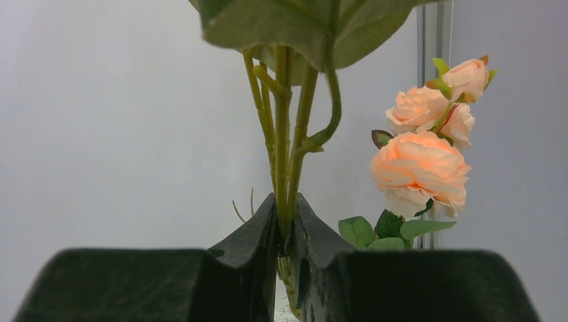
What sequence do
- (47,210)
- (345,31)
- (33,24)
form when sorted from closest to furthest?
1. (345,31)
2. (33,24)
3. (47,210)

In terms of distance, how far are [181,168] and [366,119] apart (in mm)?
289

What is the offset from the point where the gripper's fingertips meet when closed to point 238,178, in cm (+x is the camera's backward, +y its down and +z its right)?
(-30.3, 0.4, -7.4)

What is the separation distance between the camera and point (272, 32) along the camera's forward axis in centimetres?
7.0

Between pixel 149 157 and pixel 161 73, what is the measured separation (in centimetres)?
11.9

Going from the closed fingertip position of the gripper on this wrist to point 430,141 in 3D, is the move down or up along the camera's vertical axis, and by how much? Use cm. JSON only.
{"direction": "up", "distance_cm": 3.5}

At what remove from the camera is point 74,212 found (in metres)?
0.424

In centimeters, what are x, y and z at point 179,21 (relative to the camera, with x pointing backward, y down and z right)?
(-35.4, -17.6, -13.2)

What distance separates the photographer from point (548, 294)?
0.356 metres

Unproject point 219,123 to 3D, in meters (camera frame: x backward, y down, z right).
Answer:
(-0.412, -0.059, -0.096)

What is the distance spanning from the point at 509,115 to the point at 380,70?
16.8cm

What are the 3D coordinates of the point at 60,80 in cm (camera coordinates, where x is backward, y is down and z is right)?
(-35.4, -10.3, -28.0)

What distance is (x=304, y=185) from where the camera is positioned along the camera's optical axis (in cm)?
48.5

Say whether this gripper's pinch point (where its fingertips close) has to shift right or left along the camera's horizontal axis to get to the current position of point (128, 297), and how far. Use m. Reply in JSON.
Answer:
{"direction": "left", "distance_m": 0.016}

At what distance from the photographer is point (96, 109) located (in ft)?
1.224

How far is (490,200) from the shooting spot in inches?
15.85

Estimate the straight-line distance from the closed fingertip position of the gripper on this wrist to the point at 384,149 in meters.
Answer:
0.120

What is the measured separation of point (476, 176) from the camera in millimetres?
415

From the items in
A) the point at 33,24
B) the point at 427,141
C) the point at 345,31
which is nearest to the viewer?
the point at 345,31

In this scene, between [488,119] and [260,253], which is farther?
[488,119]

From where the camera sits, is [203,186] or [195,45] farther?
[203,186]

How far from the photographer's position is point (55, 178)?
401 millimetres

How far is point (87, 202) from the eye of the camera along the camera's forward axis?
42.2 cm

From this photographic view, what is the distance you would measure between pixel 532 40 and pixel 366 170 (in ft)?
0.906

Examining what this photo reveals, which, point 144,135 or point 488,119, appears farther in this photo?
point 144,135

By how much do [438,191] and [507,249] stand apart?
0.295 metres

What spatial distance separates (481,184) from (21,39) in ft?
2.011
